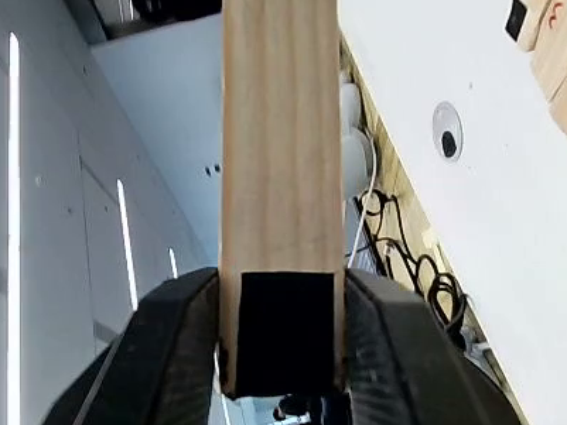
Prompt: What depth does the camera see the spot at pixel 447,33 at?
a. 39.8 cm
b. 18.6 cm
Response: a. 39.8 cm

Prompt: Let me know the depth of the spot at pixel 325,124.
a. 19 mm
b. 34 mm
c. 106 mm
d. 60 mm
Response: c. 106 mm

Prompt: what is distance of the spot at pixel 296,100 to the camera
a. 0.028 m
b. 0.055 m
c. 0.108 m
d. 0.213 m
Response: c. 0.108 m

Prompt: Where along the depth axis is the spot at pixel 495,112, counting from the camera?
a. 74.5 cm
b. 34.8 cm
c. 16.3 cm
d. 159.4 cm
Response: b. 34.8 cm

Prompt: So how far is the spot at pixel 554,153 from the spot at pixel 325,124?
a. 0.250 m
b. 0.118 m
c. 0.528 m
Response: a. 0.250 m

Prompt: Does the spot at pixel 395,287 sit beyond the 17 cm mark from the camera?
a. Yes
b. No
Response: b. No

